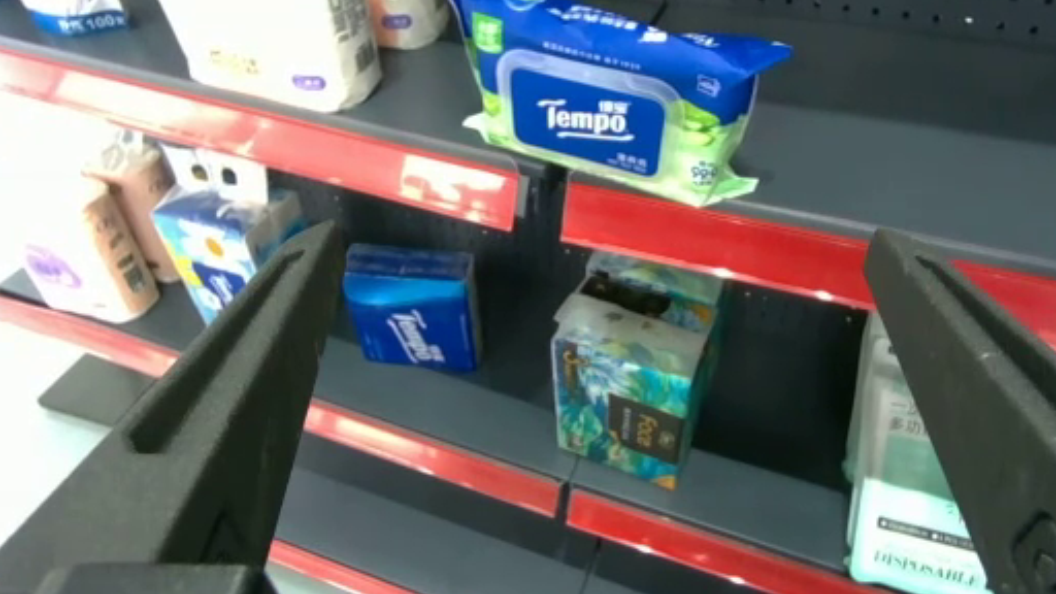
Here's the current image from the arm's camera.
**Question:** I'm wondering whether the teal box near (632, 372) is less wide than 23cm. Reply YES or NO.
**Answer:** YES

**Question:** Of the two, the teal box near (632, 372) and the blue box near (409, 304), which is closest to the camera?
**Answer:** the teal box

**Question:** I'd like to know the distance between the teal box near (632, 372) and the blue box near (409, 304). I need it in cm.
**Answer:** 24cm

